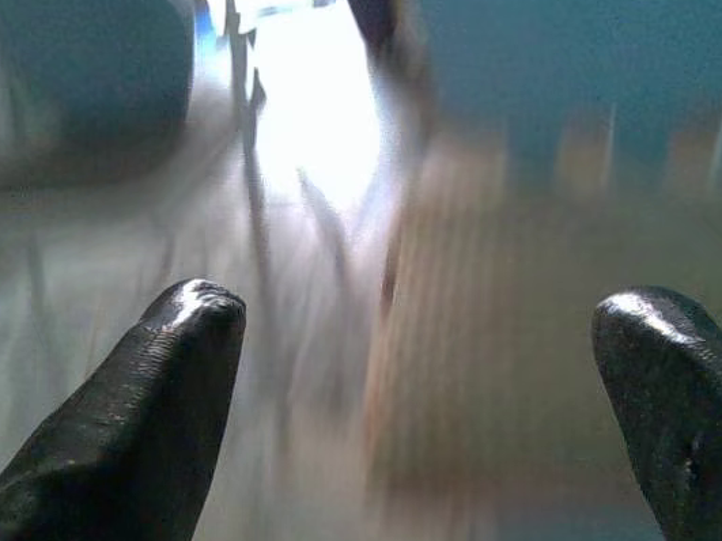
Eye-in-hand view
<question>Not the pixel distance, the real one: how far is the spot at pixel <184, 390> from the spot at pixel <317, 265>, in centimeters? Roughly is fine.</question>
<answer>Approx. 98 centimeters</answer>
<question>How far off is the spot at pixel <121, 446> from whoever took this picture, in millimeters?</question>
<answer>Approx. 61 millimeters</answer>
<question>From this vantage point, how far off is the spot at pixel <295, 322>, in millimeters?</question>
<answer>Approx. 959 millimeters</answer>
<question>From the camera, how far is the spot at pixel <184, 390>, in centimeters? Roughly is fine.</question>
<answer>Approx. 7 centimeters</answer>
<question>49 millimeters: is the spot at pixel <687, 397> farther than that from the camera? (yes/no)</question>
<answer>Yes</answer>
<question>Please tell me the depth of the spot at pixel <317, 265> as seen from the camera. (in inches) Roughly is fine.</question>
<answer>Approx. 41 inches</answer>
